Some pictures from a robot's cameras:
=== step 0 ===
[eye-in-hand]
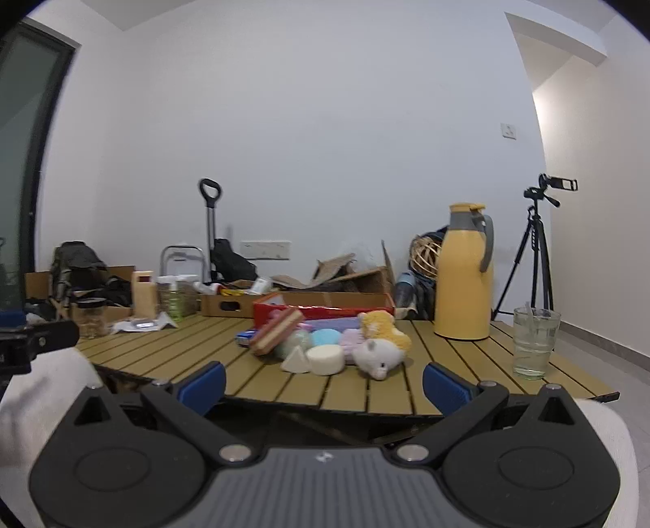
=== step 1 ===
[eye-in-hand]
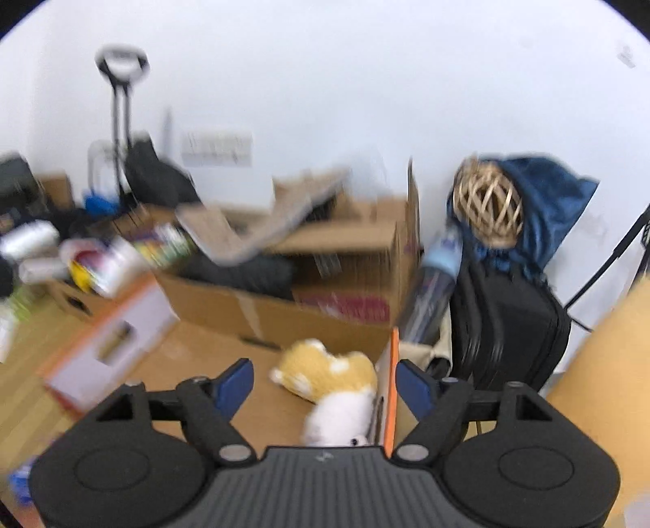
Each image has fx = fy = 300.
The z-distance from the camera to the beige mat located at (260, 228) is 493 millimetres.
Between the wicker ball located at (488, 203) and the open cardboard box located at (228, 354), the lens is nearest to the open cardboard box.
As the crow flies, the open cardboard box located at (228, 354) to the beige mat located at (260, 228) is 226 millimetres.
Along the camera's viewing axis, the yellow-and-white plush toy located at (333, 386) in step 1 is 282 millimetres out.
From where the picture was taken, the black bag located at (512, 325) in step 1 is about 480 millimetres away.
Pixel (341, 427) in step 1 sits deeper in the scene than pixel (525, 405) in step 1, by 174 millimetres.
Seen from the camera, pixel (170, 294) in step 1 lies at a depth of 389 millimetres.
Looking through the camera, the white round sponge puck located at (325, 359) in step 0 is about 463 millimetres away.
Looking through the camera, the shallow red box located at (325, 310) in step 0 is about 672 millimetres away.
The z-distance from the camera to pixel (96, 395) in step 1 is 251 millimetres.
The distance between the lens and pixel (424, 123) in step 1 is 666 millimetres.
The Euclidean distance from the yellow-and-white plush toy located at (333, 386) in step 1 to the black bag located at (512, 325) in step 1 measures 391 millimetres.
